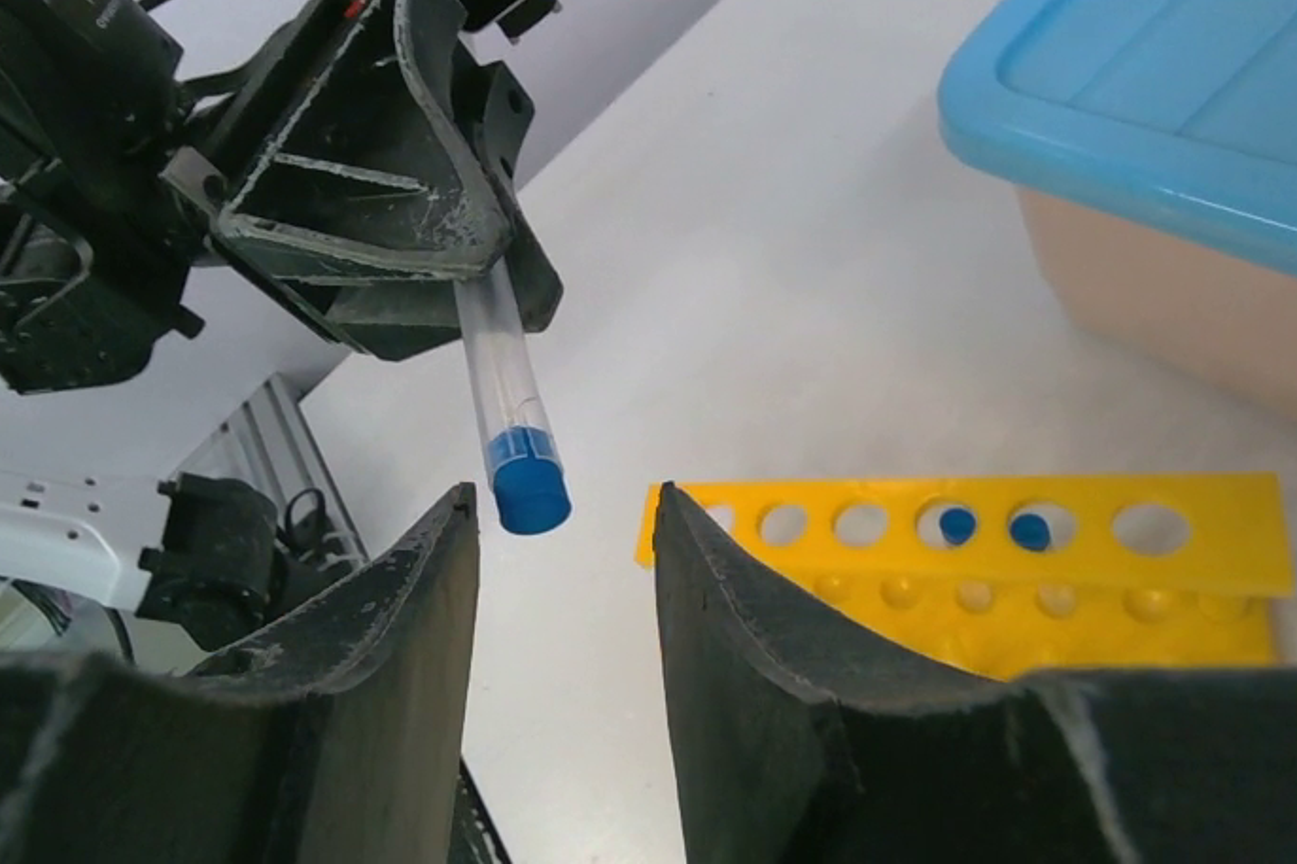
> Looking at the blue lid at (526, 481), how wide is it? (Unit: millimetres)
12 millimetres
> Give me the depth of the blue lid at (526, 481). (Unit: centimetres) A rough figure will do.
14 centimetres
